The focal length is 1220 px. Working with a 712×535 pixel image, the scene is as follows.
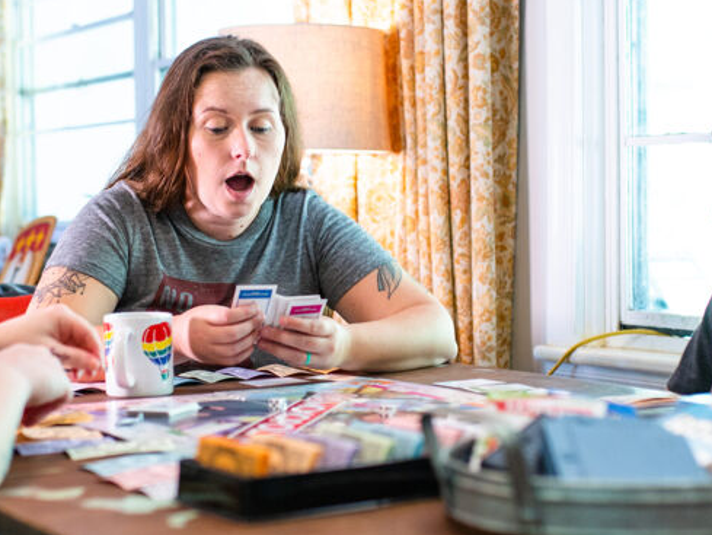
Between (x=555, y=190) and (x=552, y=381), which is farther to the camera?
(x=555, y=190)

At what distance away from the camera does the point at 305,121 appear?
9.70ft

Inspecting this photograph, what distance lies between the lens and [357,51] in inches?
120

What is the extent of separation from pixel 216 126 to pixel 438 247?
3.48 feet

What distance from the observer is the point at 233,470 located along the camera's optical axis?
0.93 meters

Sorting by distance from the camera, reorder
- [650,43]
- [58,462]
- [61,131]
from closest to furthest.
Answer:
[58,462] < [650,43] < [61,131]

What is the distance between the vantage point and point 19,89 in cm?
569

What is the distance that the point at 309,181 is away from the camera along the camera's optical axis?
350 cm

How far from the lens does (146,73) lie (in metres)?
4.75

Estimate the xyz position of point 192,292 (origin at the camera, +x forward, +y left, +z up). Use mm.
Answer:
(2035, 273, -41)

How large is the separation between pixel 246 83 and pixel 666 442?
1418 mm

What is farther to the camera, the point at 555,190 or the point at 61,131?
the point at 61,131

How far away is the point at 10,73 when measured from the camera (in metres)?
5.63

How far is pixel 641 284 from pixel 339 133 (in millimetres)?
801

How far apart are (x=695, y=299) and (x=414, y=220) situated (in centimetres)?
75

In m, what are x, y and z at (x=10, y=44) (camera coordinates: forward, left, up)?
(5.61, 1.60, 1.03)

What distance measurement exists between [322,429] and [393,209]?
2.21 metres

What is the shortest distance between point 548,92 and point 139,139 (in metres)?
1.09

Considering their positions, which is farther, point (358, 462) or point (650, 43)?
point (650, 43)

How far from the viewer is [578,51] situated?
2.88m

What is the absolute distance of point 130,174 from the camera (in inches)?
86.6

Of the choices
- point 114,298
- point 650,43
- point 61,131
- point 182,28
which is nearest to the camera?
point 114,298

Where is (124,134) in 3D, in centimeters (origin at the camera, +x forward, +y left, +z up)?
(503, 96, 55)
